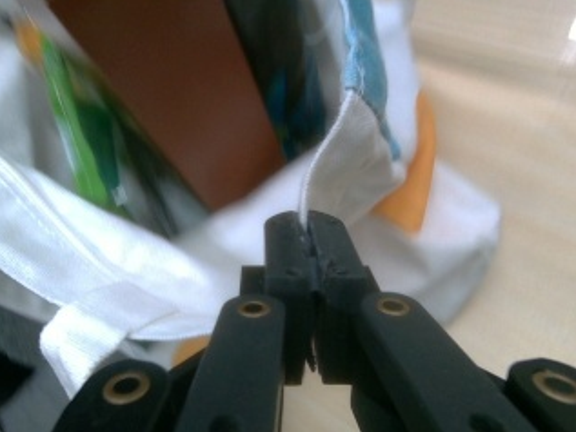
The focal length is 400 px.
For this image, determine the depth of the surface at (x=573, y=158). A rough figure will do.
230 mm
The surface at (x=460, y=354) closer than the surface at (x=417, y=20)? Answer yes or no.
Yes
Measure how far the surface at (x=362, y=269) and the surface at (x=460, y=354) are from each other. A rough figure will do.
26 mm
